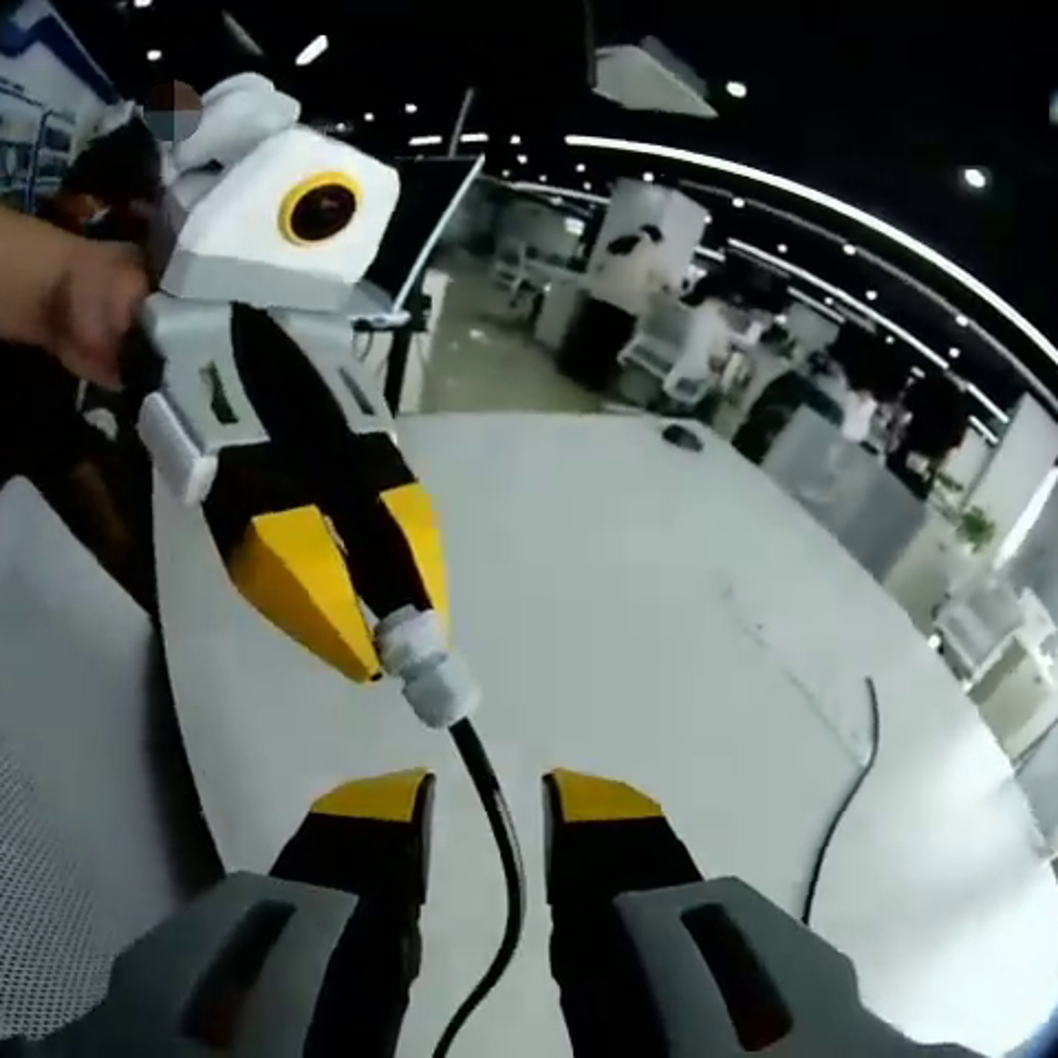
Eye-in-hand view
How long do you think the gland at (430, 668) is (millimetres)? 34 mm
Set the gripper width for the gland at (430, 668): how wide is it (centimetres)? 1.7 cm
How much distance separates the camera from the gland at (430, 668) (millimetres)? 121 mm
